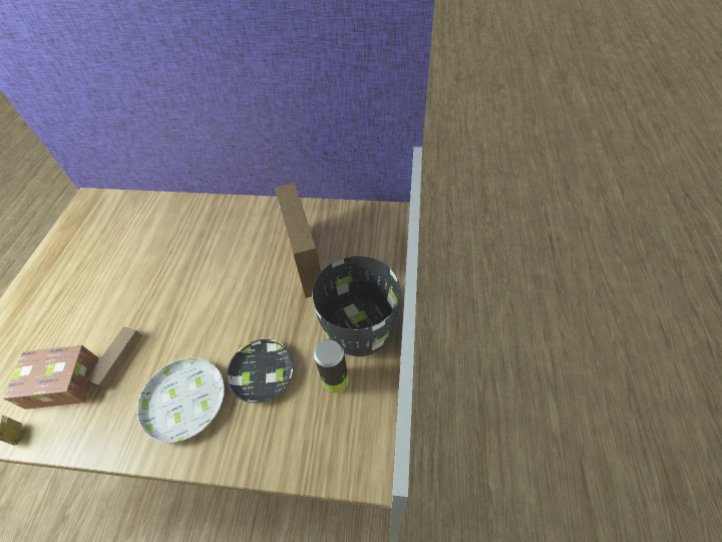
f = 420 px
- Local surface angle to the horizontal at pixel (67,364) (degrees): 0
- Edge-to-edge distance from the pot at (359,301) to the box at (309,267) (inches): 1.5
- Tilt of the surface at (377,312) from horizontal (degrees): 1
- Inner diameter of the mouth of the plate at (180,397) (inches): 6.4
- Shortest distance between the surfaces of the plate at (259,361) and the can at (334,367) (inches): 2.3
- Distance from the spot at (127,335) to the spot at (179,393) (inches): 7.2
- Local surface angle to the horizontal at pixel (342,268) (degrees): 89
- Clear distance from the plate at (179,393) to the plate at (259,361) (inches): 0.3
